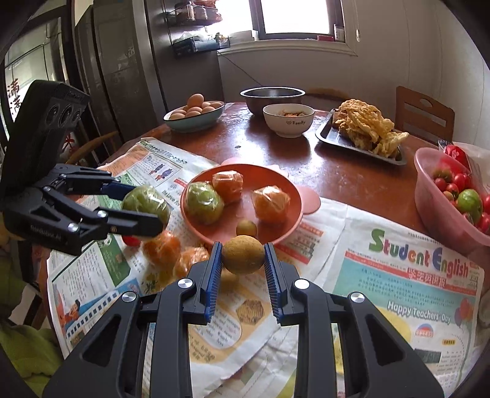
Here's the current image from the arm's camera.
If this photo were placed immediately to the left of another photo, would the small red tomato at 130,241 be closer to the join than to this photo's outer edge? no
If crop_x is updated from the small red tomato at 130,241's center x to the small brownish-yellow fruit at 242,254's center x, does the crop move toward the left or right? right
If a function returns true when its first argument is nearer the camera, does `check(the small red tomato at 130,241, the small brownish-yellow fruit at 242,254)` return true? no
